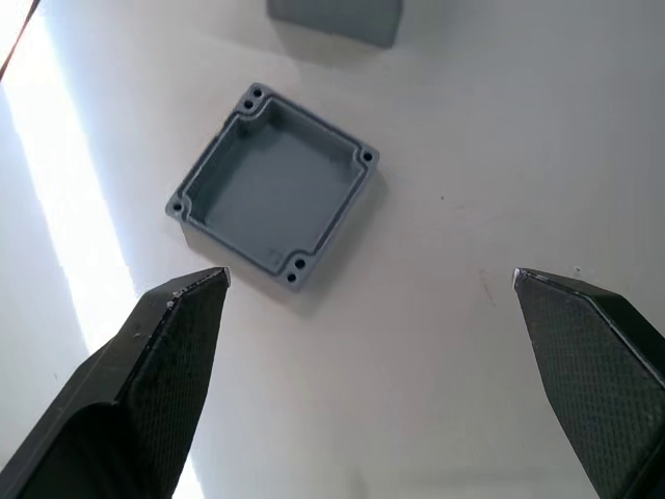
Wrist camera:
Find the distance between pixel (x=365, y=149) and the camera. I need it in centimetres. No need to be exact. Roughly 18 centimetres from the viewpoint.
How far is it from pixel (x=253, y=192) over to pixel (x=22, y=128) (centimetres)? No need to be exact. Straight line: 13 centimetres.
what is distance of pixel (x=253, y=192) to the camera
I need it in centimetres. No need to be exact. I'd say 20 centimetres.
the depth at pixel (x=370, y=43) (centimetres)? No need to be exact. The depth is 22 centimetres.
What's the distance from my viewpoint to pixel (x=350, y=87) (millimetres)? It's about 209 millimetres away.
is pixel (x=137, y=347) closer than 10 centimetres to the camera yes
